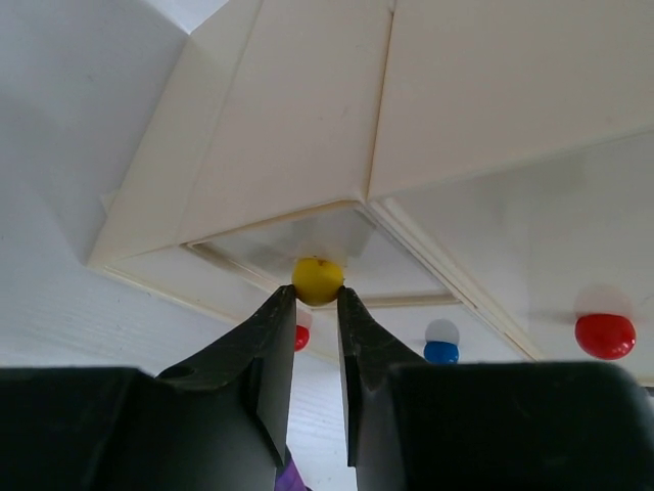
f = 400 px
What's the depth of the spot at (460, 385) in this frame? 3.2 centimeters
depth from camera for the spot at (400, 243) 11.4 centimeters
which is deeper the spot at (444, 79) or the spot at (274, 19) the spot at (274, 19)
